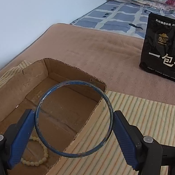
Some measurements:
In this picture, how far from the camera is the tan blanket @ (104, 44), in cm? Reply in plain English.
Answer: Its depth is about 44.1 cm.
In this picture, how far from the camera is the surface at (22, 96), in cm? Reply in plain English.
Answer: Its depth is about 28.5 cm.
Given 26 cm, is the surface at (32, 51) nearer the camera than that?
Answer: No.
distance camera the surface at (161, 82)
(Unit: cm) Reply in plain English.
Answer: 32.0 cm from the camera.
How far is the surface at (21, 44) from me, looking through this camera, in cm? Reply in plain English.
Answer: Roughly 43.7 cm from the viewpoint.
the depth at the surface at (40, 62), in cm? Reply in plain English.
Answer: I'd estimate 29.1 cm.
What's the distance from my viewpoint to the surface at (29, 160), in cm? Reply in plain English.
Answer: That's 20.0 cm.
